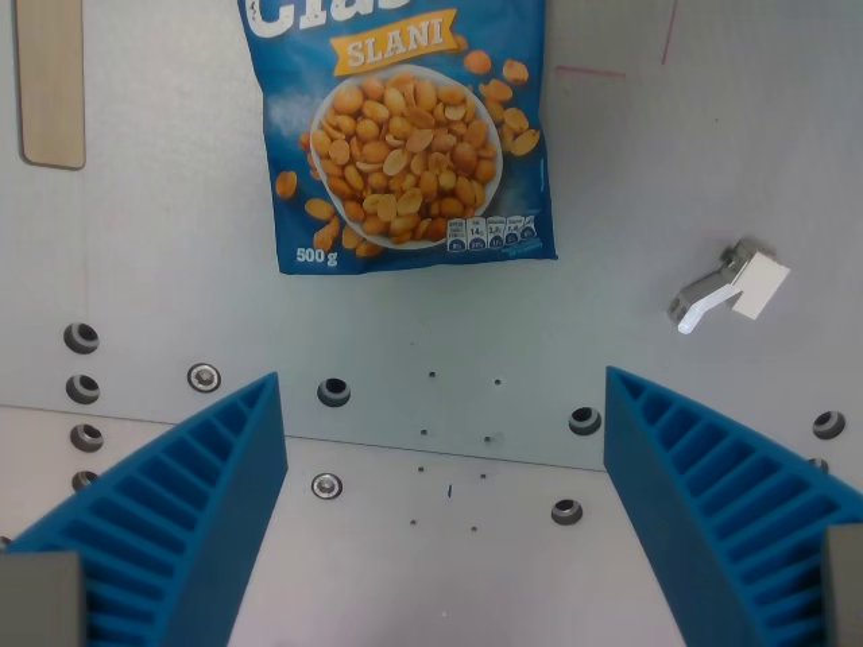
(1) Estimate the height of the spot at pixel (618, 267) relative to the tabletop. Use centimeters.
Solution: 0.0 centimeters
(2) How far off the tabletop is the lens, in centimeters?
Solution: 40.0 centimeters
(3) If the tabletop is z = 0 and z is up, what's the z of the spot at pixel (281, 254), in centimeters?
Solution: 1.9 centimeters
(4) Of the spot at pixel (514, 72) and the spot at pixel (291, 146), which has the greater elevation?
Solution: The spot at pixel (514, 72)
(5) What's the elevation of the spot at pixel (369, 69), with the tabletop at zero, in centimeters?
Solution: 3.5 centimeters
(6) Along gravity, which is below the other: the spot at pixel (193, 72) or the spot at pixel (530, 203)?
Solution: The spot at pixel (193, 72)
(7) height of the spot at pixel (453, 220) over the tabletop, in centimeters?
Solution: 2.7 centimeters
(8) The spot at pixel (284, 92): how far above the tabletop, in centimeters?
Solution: 2.5 centimeters
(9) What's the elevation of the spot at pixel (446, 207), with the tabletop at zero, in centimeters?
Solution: 2.6 centimeters
